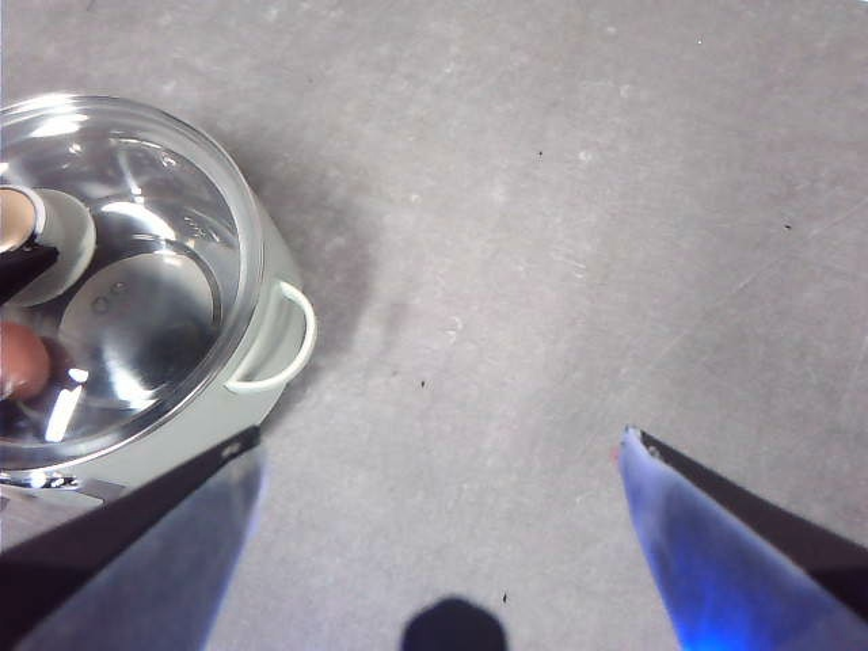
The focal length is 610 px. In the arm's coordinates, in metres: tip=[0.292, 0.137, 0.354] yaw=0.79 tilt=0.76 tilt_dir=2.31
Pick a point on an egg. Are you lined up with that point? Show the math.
Egg: at (21, 361)
Where the gripper would land if lowered straight down: (415, 535)
Offset right in the image ~ -0.258 m
Offset up in the image ~ 0.099 m
Image right, in the arm's axes = (cos(yaw), sin(yaw)) = (cos(0.79), sin(0.79)) = (0.704, 0.710)
Image up, in the arm's axes = (-sin(yaw), cos(yaw)) = (-0.710, 0.704)
Move = offset right * image right + offset up * image up = -0.258 * (0.704, 0.710) + 0.099 * (-0.710, 0.704) = (-0.252, -0.113) m
New position = tip + move = (0.292, 0.137) + (-0.252, -0.113) = (0.040, 0.024) m
Distance to move = sqrt((-0.252)**2 + (-0.113)**2) = 0.276 m
Lined up (within 0.02 m)? 0.276 >= 0.02, so no
